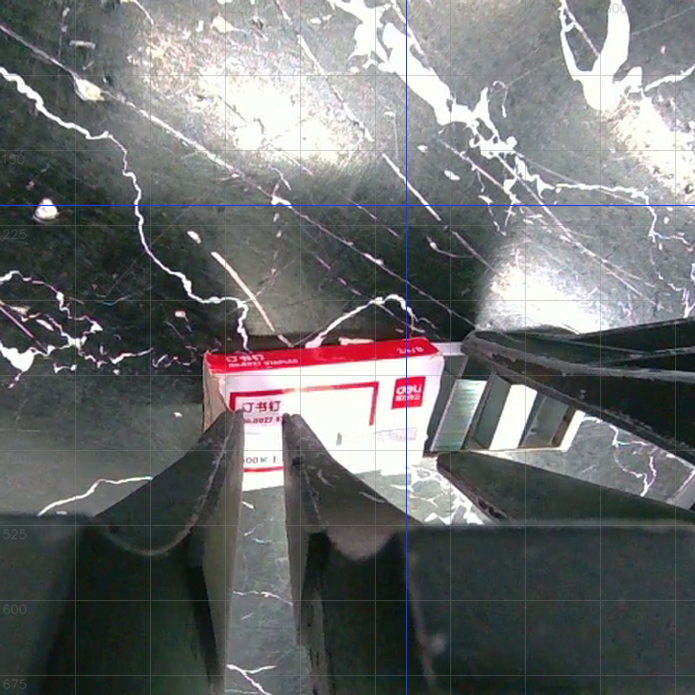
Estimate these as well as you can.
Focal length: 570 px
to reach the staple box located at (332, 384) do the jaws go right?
Yes.

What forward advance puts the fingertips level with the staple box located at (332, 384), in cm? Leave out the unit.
1.1

